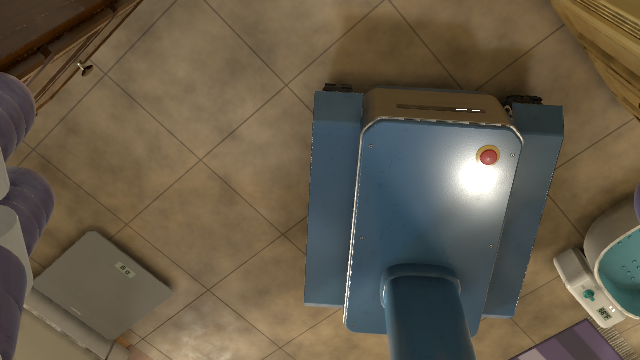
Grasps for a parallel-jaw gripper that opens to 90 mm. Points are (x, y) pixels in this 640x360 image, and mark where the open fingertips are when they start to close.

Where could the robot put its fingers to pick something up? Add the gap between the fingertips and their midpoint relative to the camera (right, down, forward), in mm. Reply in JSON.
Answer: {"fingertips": [[470, 159], [506, 152]], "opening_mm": 70, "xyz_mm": [333, -48, 1125]}

